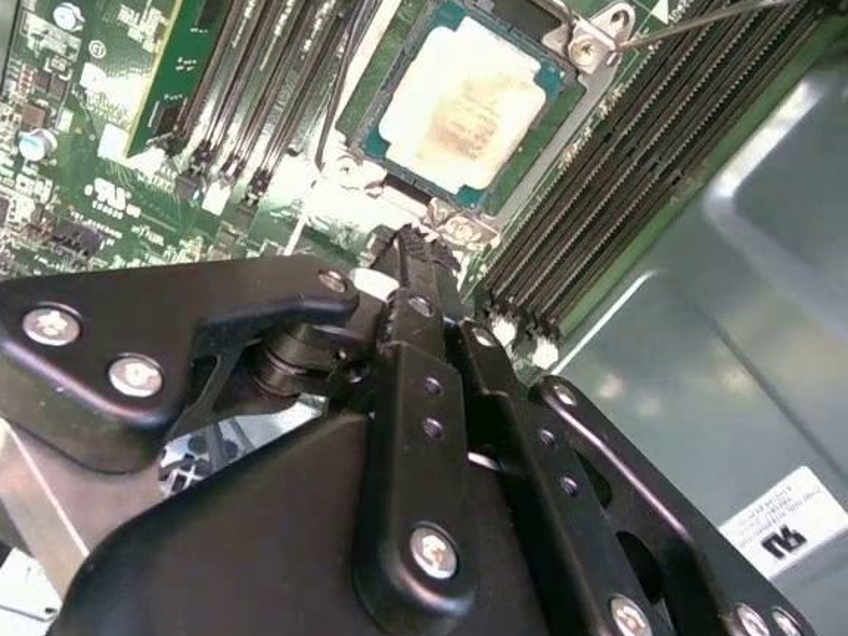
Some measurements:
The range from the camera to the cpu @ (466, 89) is 18.2 centimetres.
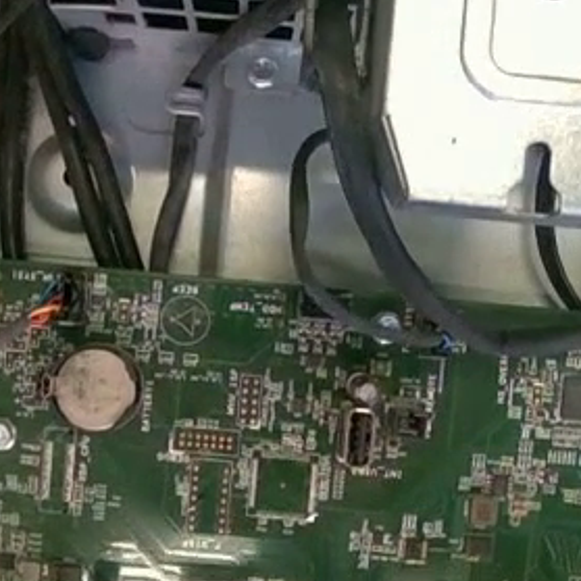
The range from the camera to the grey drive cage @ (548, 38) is 12.5 centimetres.
